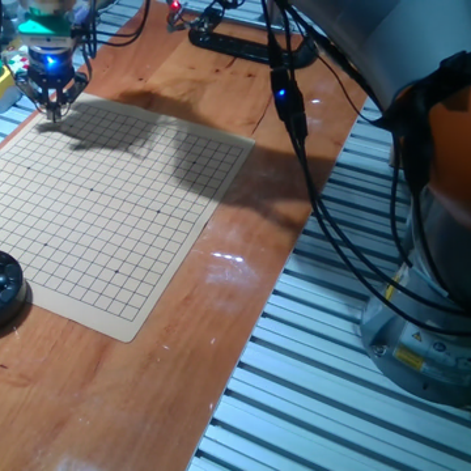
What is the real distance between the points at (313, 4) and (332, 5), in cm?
2.3
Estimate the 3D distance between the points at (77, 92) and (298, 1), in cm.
61.1
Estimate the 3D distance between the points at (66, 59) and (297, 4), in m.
0.549
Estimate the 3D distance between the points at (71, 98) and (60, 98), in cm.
1.9
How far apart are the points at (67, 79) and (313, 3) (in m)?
0.616
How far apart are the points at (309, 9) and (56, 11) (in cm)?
49.4
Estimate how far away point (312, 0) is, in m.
0.586
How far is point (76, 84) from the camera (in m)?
1.113
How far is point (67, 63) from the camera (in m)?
1.058
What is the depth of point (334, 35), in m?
0.600
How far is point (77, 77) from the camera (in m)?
1.109
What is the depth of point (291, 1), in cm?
61.2
